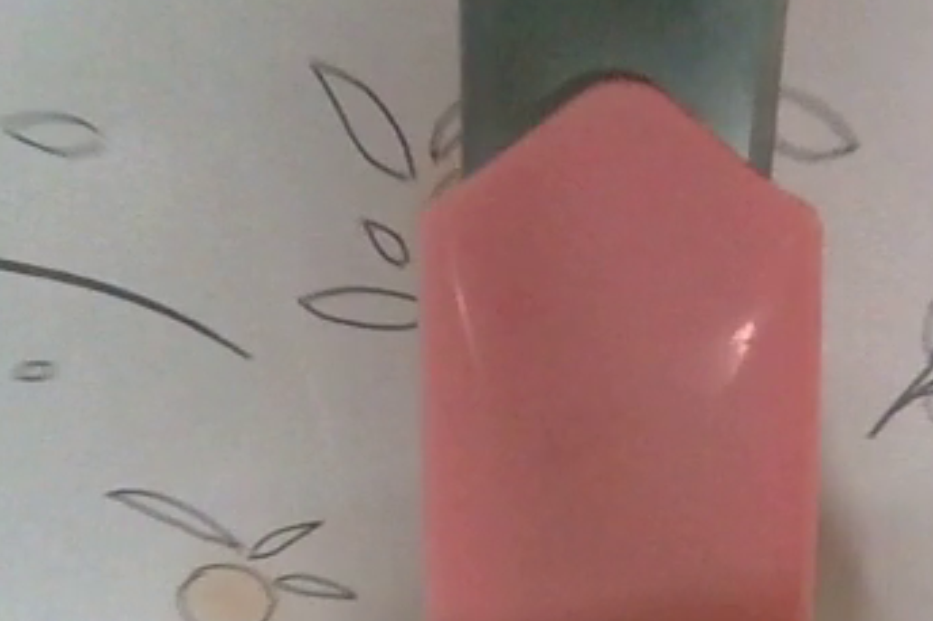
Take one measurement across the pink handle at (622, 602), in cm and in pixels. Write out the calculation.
True size: about 2.6 cm
Edge pixels: (429, 602), (809, 602)
Apparent size = 809 - 429 = 380 px
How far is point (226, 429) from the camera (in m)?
0.091
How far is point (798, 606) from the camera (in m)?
0.071
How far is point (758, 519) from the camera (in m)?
0.069
